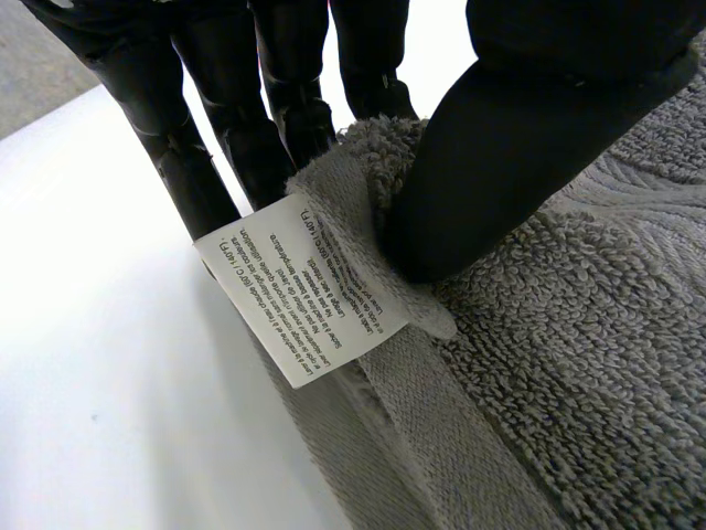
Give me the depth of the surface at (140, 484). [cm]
12.7 centimetres.
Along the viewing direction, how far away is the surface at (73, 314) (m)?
Its depth is about 0.194 metres.
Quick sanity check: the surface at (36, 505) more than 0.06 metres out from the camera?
Yes
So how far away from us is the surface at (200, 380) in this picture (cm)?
The camera is 14.5 centimetres from the surface at (200, 380).
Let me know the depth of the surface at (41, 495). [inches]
Looks like 5.4 inches.
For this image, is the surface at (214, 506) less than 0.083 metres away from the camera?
No
